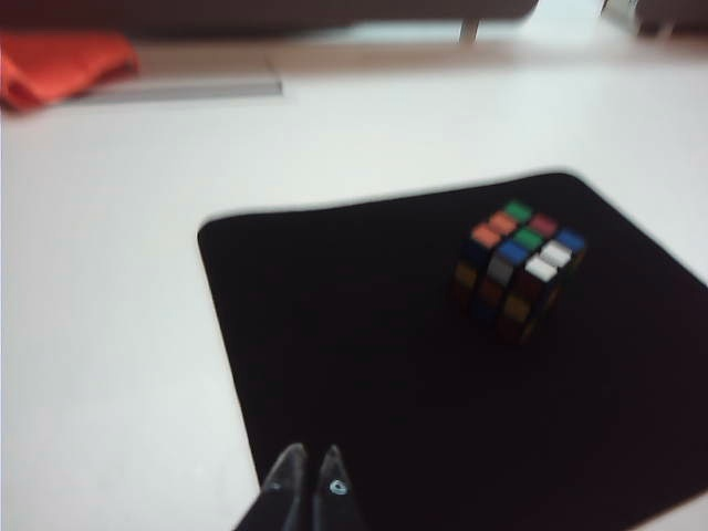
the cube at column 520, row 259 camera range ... 29.8 centimeters.
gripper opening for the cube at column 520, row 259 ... 7.1 centimeters.
